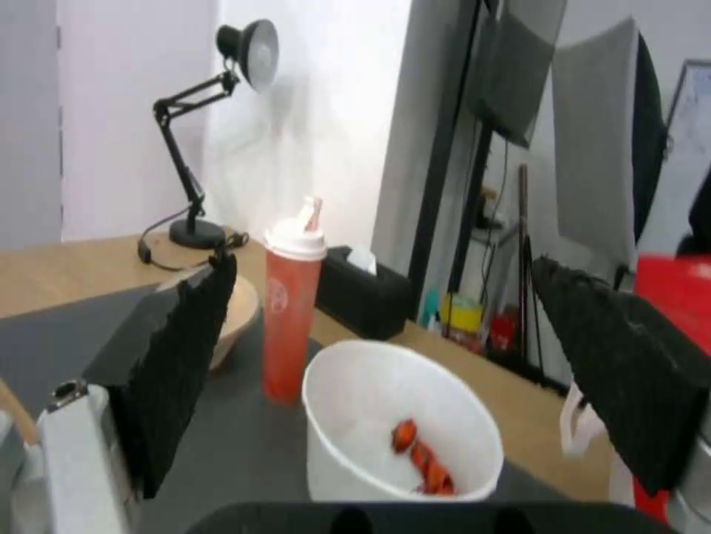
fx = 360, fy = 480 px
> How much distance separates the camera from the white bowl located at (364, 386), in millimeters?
I'd say 520 mm.
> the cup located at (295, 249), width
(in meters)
Approximately 0.067 m.
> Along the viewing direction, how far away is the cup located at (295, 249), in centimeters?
46.6 cm, roughly.
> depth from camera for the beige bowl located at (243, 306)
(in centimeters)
Around 63.2 cm.
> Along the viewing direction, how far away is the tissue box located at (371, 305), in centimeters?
Its depth is about 73.7 cm.
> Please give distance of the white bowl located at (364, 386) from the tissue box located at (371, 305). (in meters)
0.229 m
